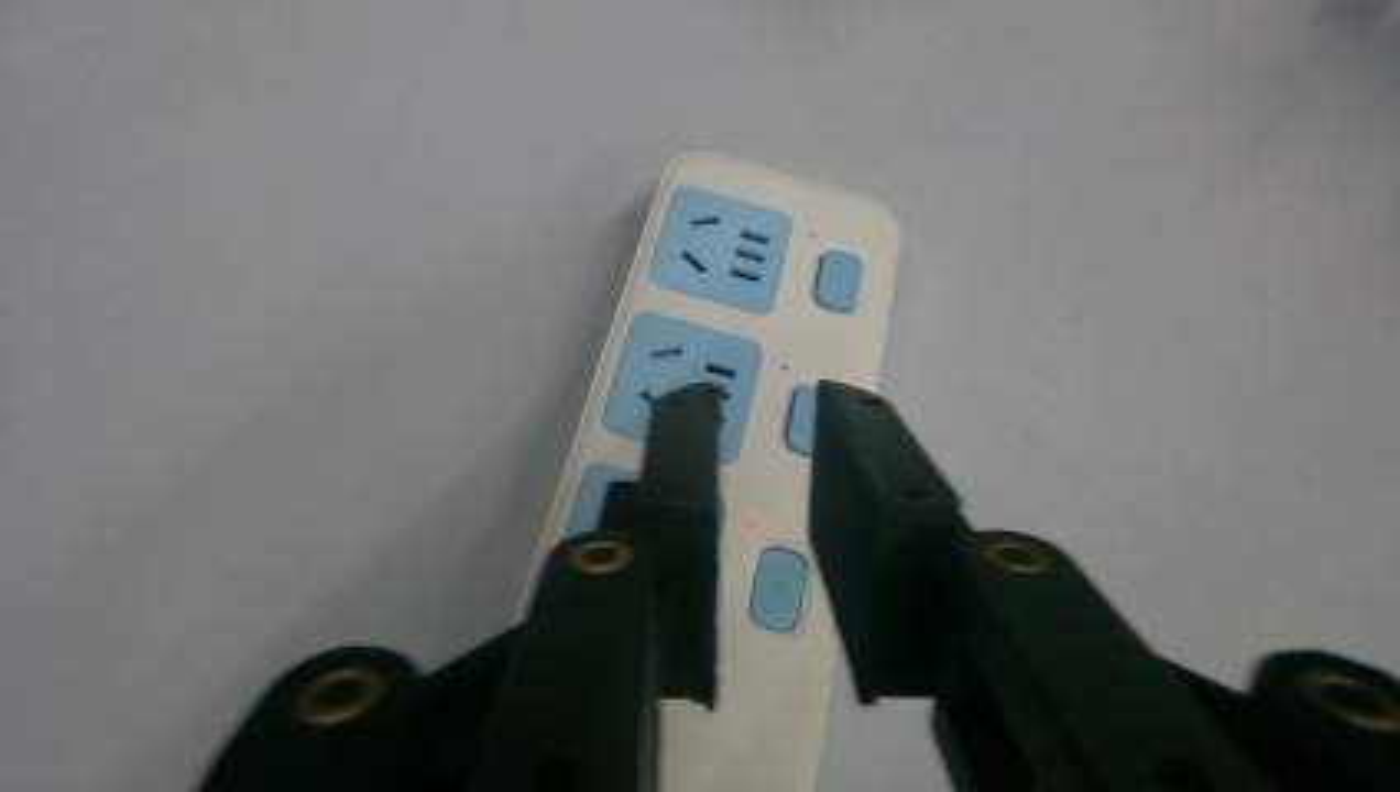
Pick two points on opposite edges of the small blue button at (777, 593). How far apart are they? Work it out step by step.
Physical size ≈ 1.8 cm
Endpoints: (771, 629), (785, 548)
Apparent size = √((785 − 771)² + (629 − 548)²) = 82 px
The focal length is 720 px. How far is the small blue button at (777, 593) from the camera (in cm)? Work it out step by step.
Distance = focal length × physical size ÷ apparent size = 720 × 1.8 ÷ 82 = 15.8 cm
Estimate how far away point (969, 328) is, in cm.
23.1
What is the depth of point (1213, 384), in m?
0.23
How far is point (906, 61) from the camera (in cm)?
27.1
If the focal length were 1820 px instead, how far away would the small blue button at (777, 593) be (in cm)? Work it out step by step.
Distance = focal length × physical size ÷ apparent size = 1820 × 1.8 ÷ 82 = 40.0 cm
